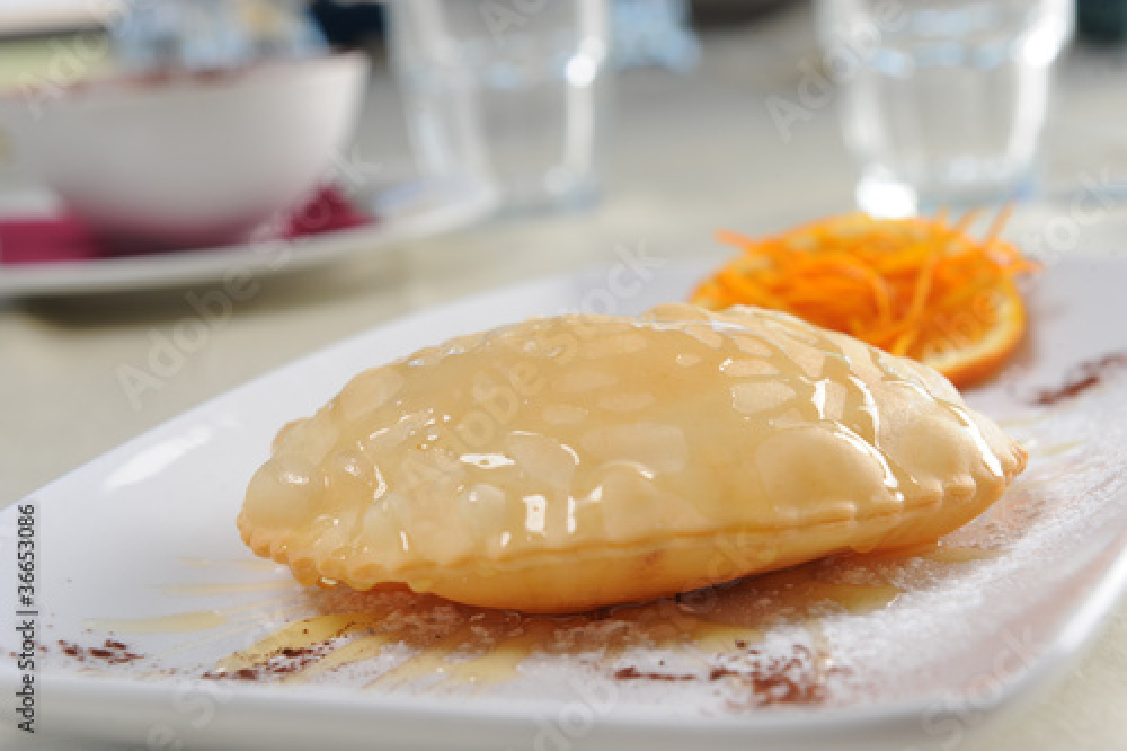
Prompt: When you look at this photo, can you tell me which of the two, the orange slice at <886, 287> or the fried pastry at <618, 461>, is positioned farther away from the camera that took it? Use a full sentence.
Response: For the orange slice at <886, 287> versus the fried pastry at <618, 461>, the deeper object is the orange slice.

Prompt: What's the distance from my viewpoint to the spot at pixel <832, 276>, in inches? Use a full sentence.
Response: The spot at pixel <832, 276> sits 18.3 inches from the camera.

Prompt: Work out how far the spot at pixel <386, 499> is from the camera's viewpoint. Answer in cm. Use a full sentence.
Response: Relative to the camera, the spot at pixel <386, 499> sits at a depth of 32.5 centimeters.

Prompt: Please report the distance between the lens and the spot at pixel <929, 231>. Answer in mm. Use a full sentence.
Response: Measured from the camera, the spot at pixel <929, 231> is 473 millimeters away.

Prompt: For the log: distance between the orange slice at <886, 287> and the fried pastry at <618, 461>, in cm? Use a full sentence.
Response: A straight line from the orange slice at <886, 287> to the fried pastry at <618, 461> would be 16.2 centimeters long.

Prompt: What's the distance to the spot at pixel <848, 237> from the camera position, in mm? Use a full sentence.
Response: The estimated depth of the spot at pixel <848, 237> from the camera is 478 millimeters.

